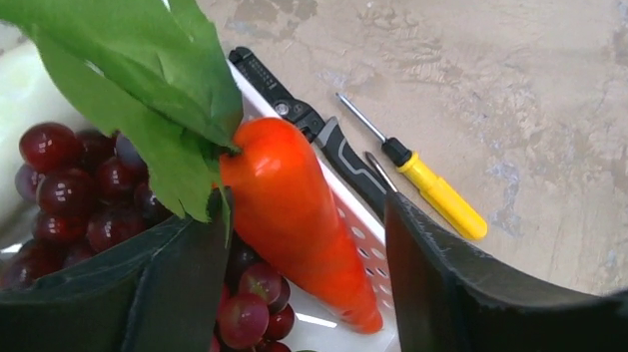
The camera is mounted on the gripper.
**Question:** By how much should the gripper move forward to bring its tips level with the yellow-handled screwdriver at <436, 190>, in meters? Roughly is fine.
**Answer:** 0.09 m

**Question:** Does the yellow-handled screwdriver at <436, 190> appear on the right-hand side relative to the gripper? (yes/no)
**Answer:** yes

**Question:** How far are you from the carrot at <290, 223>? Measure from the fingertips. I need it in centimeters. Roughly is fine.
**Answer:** 2 cm

